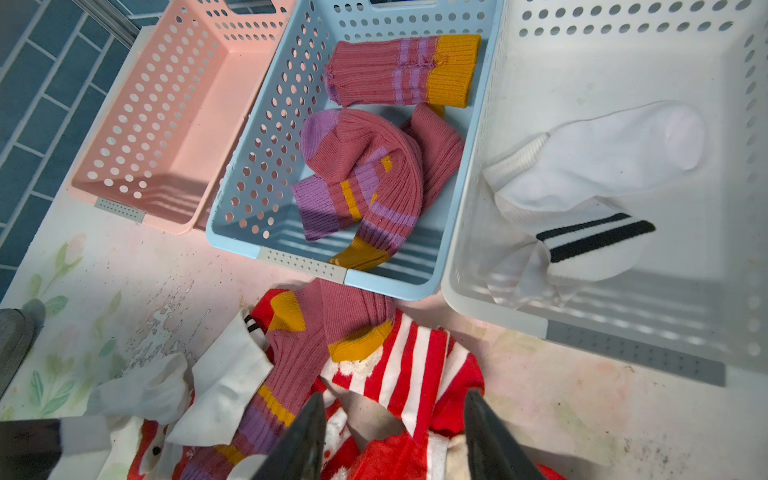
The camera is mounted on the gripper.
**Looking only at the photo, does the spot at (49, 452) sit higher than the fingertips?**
No

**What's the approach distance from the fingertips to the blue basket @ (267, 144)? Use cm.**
23 centimetres

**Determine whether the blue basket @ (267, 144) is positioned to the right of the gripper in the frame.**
No

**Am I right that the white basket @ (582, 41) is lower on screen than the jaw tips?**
No

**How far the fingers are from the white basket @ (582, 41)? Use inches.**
14 inches

